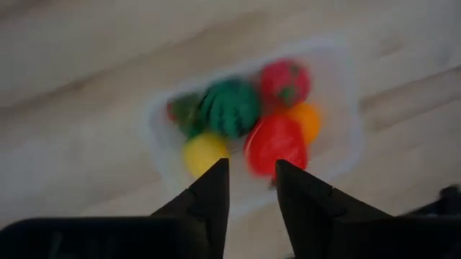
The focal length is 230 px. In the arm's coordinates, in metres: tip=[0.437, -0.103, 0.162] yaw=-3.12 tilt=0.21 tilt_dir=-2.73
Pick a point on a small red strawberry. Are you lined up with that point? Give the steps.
Small red strawberry: at (285, 78)
Going straight down, the gripper lands at: (221, 121)
Gap right in the picture ≈ 0.053 m
Gap up in the picture ≈ 0.039 m
Picture right, in the arm's axes = (cos(yaw), sin(yaw)) = (cos(-3.12), sin(-3.12)) = (-1.000, -0.022)
Picture up, in the arm's axes = (-sin(yaw), cos(yaw)) = (0.022, -1.000)
Move = gap right × picture right + gap up × picture up = 0.053 × (-1.000, -0.022) + 0.039 × (0.022, -1.000) = (-0.052, -0.040) m
New position = tip + move = (0.437, -0.103) + (-0.052, -0.040) = (0.385, -0.143) m
Distance to move = √((-0.052)² + (-0.040)²) = 0.066 m
Lined up (within 0.02 m)? 0.066 ≥ 0.02, so no
